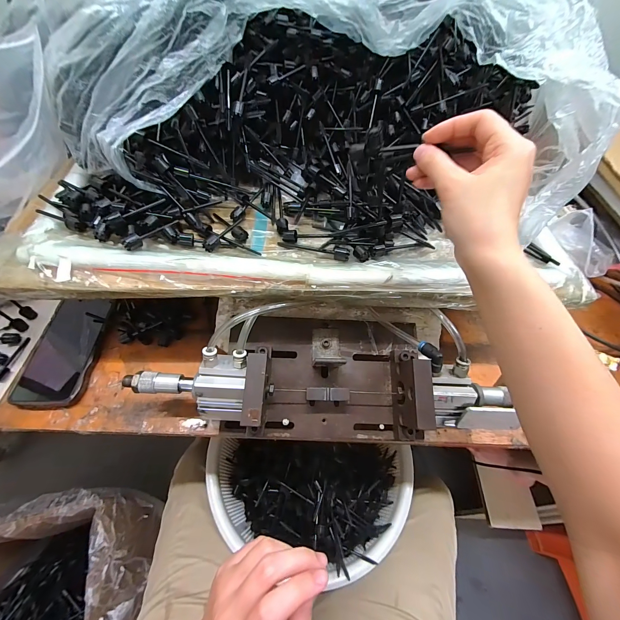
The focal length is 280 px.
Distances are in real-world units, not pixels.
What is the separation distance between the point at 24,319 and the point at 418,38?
0.653m

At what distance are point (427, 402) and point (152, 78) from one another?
0.439m

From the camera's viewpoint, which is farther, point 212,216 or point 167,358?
point 167,358

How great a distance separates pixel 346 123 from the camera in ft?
1.339

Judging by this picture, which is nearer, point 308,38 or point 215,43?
point 215,43

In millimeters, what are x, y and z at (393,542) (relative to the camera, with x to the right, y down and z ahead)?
(131, 364, 439)

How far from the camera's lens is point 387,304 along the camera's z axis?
1.030 feet

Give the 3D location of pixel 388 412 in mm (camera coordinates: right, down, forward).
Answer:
(98, 127, 349)

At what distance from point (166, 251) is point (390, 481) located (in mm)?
531

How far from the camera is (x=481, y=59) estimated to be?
0.313 m

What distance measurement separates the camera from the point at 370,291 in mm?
306

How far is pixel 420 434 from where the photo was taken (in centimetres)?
34.8

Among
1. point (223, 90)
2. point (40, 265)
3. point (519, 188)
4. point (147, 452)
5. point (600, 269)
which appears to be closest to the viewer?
point (519, 188)

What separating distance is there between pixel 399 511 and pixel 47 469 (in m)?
1.184

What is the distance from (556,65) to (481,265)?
9.09 inches

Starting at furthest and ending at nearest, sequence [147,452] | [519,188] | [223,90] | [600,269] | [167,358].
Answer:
[147,452]
[600,269]
[167,358]
[223,90]
[519,188]

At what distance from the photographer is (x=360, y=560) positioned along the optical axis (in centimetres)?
43.1

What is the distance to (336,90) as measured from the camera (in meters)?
0.408

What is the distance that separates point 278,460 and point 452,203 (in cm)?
47.9

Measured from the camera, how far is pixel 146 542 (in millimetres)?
527

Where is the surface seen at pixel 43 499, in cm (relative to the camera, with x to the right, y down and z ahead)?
(-47.6, 33.9, 50.1)

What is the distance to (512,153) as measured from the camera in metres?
0.194

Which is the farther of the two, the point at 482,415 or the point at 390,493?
the point at 390,493
